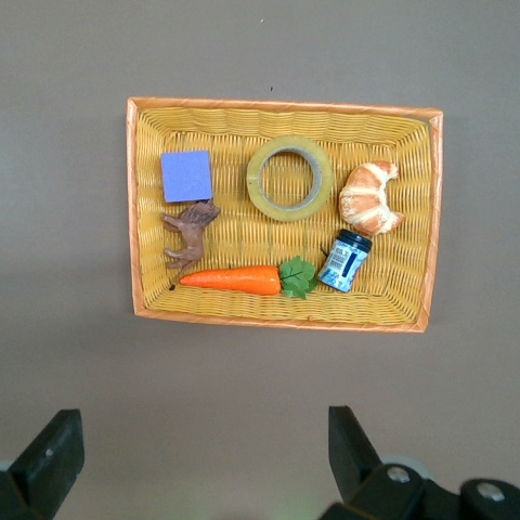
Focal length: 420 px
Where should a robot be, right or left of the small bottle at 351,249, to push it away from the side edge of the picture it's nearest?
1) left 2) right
2) right
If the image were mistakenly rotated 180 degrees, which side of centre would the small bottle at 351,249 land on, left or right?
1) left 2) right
1) left
